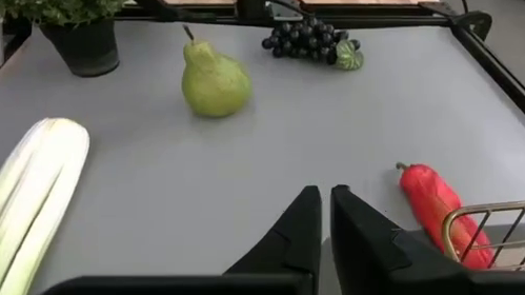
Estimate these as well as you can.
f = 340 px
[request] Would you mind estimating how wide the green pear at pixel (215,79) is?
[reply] 8 centimetres.
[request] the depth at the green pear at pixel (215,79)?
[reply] 38 centimetres.
